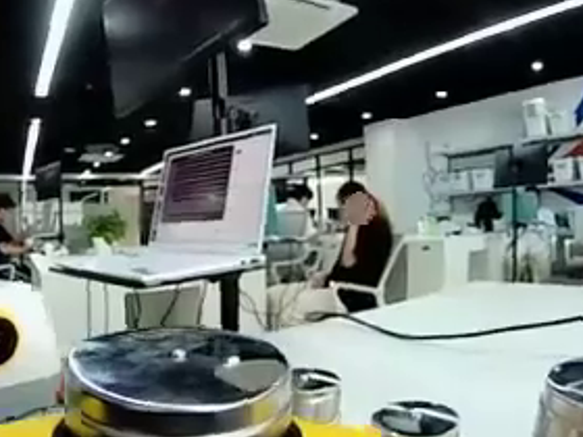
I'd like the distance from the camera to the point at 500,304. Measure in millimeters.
Somewhere near 823 mm.
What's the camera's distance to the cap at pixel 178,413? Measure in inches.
Roughly 3.0 in.
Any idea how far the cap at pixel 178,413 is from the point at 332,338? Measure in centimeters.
Estimated: 61.8 cm.
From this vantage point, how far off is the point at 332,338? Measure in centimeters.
I'd estimate 66.9 cm.
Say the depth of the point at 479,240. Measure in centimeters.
I'd say 373.7 cm.
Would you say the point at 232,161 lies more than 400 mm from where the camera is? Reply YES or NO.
YES.
